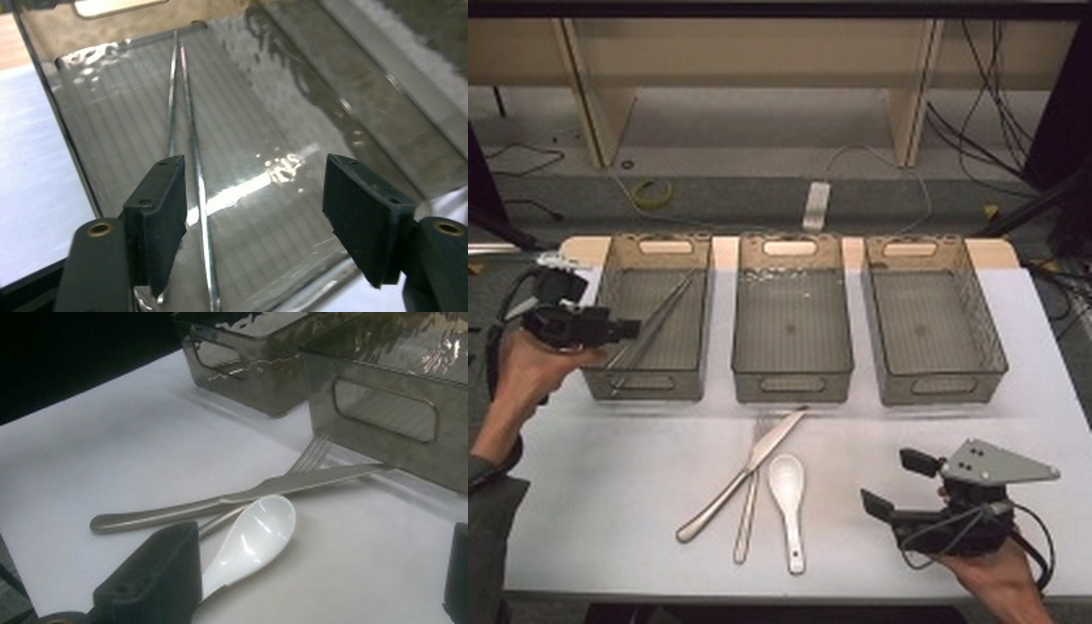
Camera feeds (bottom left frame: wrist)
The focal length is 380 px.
[request] Give me a length estimate for the spoon located at (x=252, y=540).
Options: 67 millimetres | 117 millimetres
[reply] 67 millimetres
[request] What's the depth to the spoon located at (x=252, y=540)?
Options: 239 millimetres | 133 millimetres
[reply] 239 millimetres
